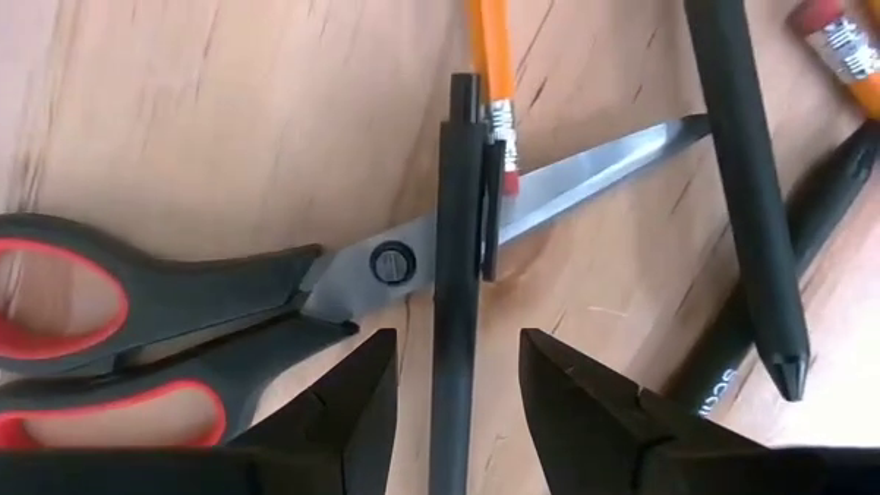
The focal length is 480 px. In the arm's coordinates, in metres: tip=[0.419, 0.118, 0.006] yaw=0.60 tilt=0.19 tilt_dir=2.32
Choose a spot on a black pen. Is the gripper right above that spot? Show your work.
Black pen: at (826, 192)
Going straight down, the gripper lands at: (468, 348)
Gap right in the picture: about 0.083 m
Gap up in the picture: about 0.035 m
Picture right, in the arm's axes = (cos(yaw), sin(yaw)) = (cos(0.60), sin(0.60)) = (0.825, 0.565)
Picture up, in the arm's axes = (-sin(yaw), cos(yaw)) = (-0.565, 0.825)
Move = gap right * picture right + gap up * picture up = 0.083 * (0.825, 0.565) + 0.035 * (-0.565, 0.825) = (0.049, 0.076) m
Target = tip + move = (0.419, 0.118) + (0.049, 0.076) = (0.468, 0.194) m
Distance to move = sqrt(0.049^2 + 0.076^2) = 0.090 m
Lined up (within 0.02 m)? 0.090 >= 0.02, so no
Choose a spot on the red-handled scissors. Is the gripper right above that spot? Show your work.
Red-handled scissors: at (296, 292)
Going straight down, the gripper lands at: (468, 348)
Gap right in the picture: about -0.040 m
Gap up in the picture: about 0.012 m
Picture right, in the arm's axes = (cos(yaw), sin(yaw)) = (cos(0.60), sin(0.60)) = (0.825, 0.565)
Picture up, in the arm's axes = (-sin(yaw), cos(yaw)) = (-0.565, 0.825)
Move = gap right * picture right + gap up * picture up = -0.040 * (0.825, 0.565) + 0.012 * (-0.565, 0.825) = (-0.040, -0.013) m
Target = tip + move = (0.419, 0.118) + (-0.040, -0.013) = (0.379, 0.105) m
Distance to move = sqrt((-0.040)^2 + (-0.013)^2) = 0.042 m
Lined up (within 0.02 m)? 0.042 >= 0.02, so no
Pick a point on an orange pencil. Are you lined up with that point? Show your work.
Orange pencil: at (488, 59)
Going straight down, the gripper lands at: (468, 348)
Gap right in the picture: about 0.003 m
Gap up in the picture: about 0.063 m
Picture right, in the arm's axes = (cos(yaw), sin(yaw)) = (cos(0.60), sin(0.60)) = (0.825, 0.565)
Picture up, in the arm's axes = (-sin(yaw), cos(yaw)) = (-0.565, 0.825)
Move = gap right * picture right + gap up * picture up = 0.003 * (0.825, 0.565) + 0.063 * (-0.565, 0.825) = (-0.033, 0.054) m
Target = tip + move = (0.419, 0.118) + (-0.033, 0.054) = (0.386, 0.172) m
Distance to move = sqrt((-0.033)^2 + 0.054^2) = 0.063 m
Lined up (within 0.02 m)? 0.063 >= 0.02, so no
